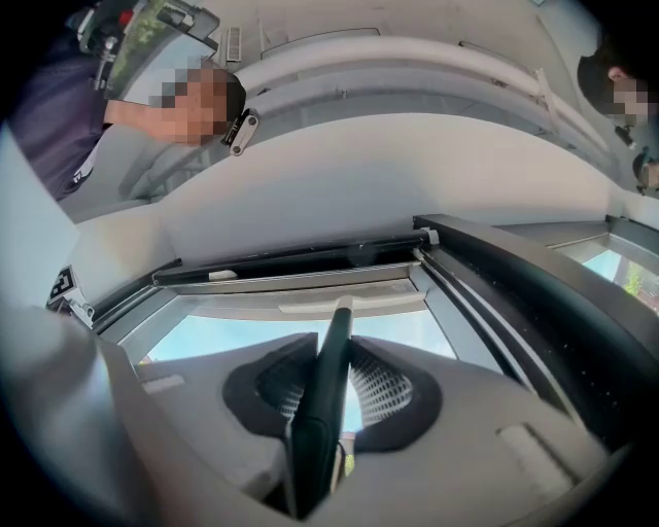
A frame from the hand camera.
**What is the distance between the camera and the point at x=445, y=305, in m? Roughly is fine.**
I'd estimate 0.17 m.

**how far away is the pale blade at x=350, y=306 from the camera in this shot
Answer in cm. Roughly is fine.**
Roughly 15 cm.

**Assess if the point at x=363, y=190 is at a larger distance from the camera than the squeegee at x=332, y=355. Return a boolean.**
true

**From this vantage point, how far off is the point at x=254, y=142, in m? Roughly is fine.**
The point at x=254, y=142 sits about 0.30 m away.

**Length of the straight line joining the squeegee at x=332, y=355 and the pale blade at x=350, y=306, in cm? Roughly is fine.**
6 cm

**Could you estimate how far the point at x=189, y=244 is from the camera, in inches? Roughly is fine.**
Around 17 in.

